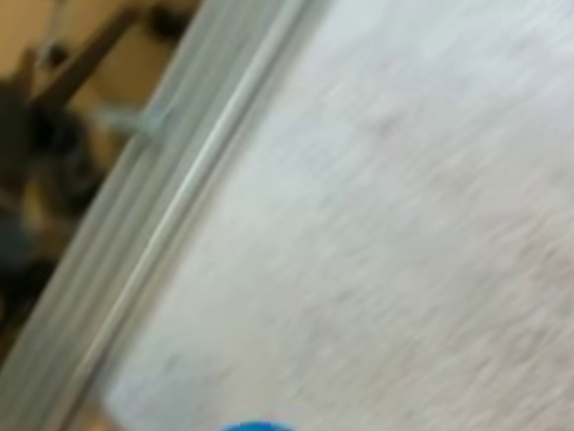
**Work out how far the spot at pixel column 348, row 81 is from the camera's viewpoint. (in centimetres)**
It's about 55.0 centimetres away.

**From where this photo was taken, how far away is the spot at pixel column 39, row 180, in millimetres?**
Roughly 2024 millimetres.

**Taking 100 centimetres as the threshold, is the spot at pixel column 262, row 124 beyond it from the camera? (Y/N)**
N

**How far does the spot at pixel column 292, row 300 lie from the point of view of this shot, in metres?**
0.528 metres, roughly.

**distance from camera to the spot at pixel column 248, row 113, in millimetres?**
It's 602 millimetres away.

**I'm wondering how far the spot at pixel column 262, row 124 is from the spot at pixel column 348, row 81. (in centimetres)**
It comes to 6.0 centimetres.

